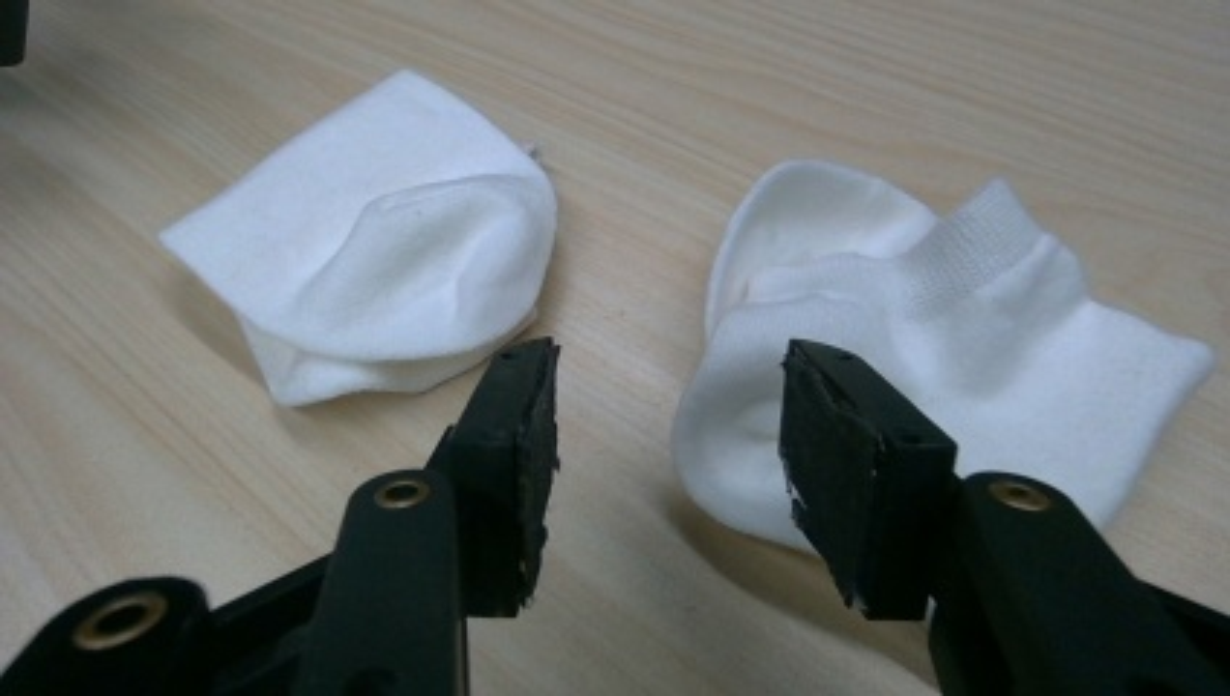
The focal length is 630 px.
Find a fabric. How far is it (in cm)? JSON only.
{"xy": [369, 250], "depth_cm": 14.7}
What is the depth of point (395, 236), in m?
0.147
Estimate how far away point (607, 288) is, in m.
0.163
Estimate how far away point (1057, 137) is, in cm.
18.8
